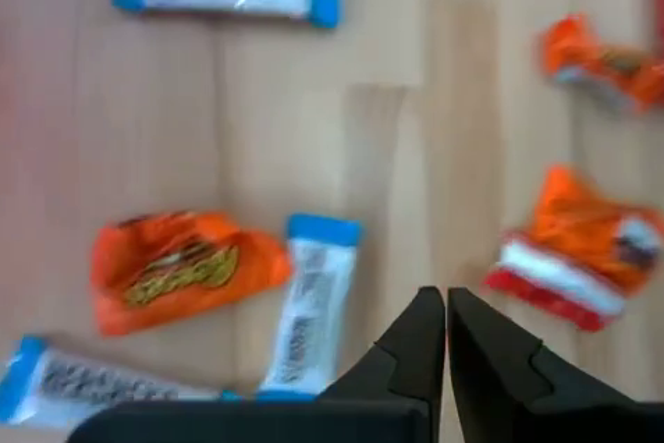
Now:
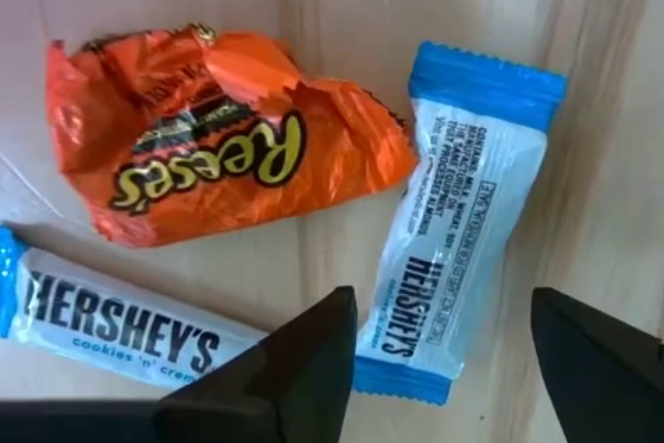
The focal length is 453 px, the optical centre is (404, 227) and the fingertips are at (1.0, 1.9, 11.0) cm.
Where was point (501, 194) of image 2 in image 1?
[336, 278]
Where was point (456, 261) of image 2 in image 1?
[320, 315]
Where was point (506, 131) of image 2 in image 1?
[335, 249]
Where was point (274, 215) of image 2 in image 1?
[219, 302]
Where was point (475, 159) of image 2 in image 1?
[321, 264]
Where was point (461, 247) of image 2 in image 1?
[321, 307]
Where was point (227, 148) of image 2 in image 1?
[196, 267]
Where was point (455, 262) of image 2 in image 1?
[320, 315]
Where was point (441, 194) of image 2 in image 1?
[307, 282]
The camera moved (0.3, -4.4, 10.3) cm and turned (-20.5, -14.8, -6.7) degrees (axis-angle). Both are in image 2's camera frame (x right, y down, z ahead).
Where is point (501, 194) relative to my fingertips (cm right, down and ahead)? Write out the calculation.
Match in image 1: (336, 278)
Lens distortion: small
Corrected for the turn = (336, 278) rotated by (20.5, 14.8, 6.7) degrees = (459, 111)
Parallax in y = 111 - 194 = -83 px
Pixels from centre = 111 - 227 = -116 px
Depth = (focal length * move down - pixels from centre * move ahead) / parallax = (453 * (-4.4) - (-116) * 10.3) / (-83) = (-1993.2 - (-1194.8)) / (-83) = -798.4 / (-83) = 9.6 cm
Right of the camera = (x - centre x) * depth / focal length = (501 - 404) * 9.6 / 453 = 2.1 cm
Down from the camera = (y - centre y) * depth / focal length = (194 - 227) * 9.6 / 453 = -0.7 cm
From the fingertips = (right, down, depth) - fingertips = (2.1, -0.7, 9.6) - (1.0, 1.9, 11.0) = (1.1, -2.6, -1.4) cm
Between the fingers? no
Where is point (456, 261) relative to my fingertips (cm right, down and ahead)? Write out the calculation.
Match in image 1: (320, 315)
Lens distortion: small
Corrected for the turn = (320, 315) rotated by (20.5, 14.8, 6.7) degrees = (439, 147)
Parallax in y = 147 - 261 = -114 px
Pixels from centre = 147 - 227 = -80 px
Depth = (focal length * move down - pixels from centre * move ahead) / parallax = (453 * (-4.4) - (-80) * 10.3) / (-114) = (-1993.2 - (-824)) / (-114) = -1169.2 / (-114) = 10.3 cm
Right of the camera = (x - centre x) * depth / focal length = (456 - 404) * 10.3 / 453 = 1.2 cm
Down from the camera = (y - centre y) * depth / focal length = (261 - 227) * 10.3 / 453 = 0.8 cm
From the fingertips = (right, down, depth) - fingertips = (1.2, 0.8, 10.3) - (1.0, 1.9, 11.0) = (0.2, -1.1, -0.7) cm
Between the fingers? maybe
